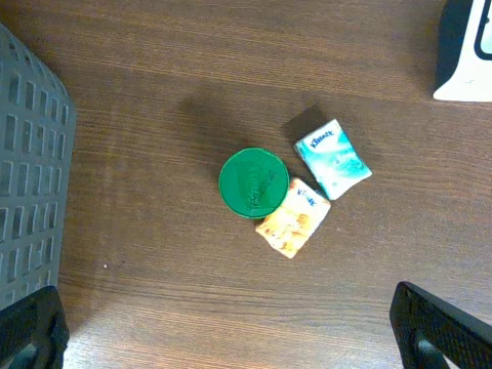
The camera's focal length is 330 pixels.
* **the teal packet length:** 7 centimeters
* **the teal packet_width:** 5 centimeters
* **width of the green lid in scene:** 6 centimeters
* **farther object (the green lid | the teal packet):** the teal packet
